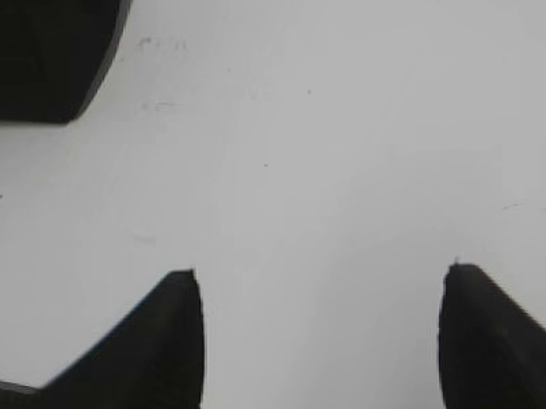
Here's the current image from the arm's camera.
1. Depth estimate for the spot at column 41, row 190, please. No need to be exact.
37 cm.
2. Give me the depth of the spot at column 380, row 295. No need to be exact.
33 cm.
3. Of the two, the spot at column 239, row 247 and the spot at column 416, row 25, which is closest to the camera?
The spot at column 239, row 247.
